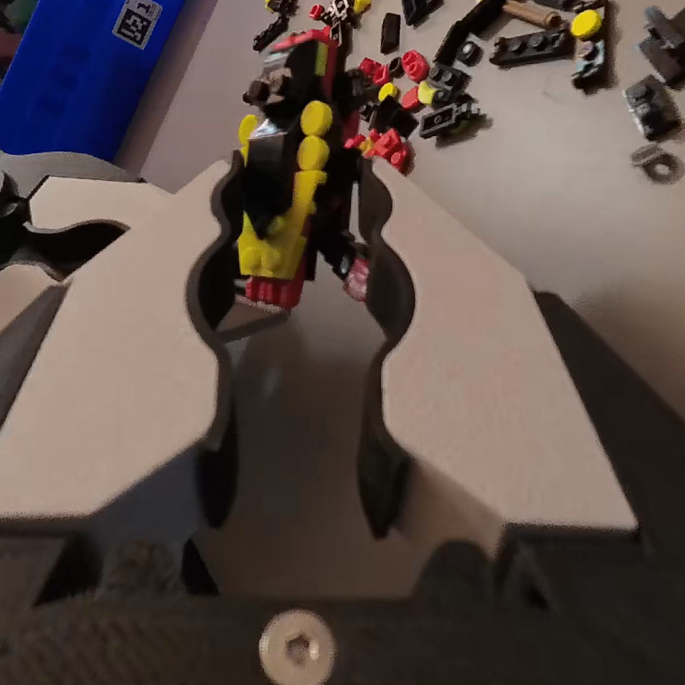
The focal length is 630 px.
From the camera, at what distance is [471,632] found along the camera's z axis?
58 mm

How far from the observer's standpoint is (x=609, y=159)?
0.530ft

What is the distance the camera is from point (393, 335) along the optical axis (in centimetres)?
10.7

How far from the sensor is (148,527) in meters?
0.071

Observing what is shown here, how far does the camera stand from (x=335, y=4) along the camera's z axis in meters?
0.275

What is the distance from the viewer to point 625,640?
0.062m

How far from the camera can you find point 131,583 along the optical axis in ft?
0.203

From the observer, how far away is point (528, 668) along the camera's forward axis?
0.184ft

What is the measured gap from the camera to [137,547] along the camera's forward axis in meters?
0.064
